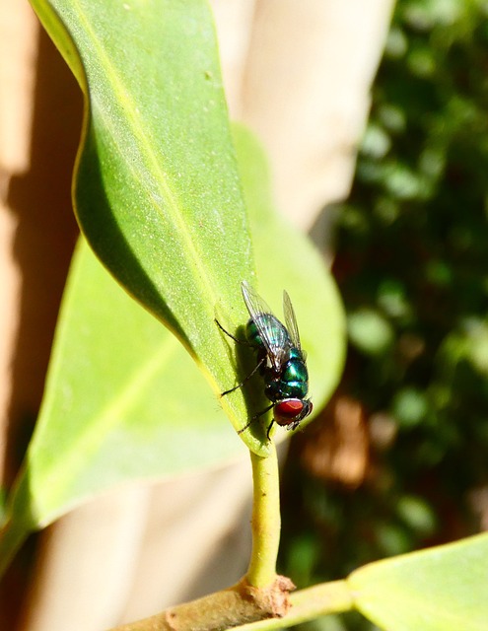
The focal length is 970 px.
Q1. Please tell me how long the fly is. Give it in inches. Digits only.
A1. 0.4

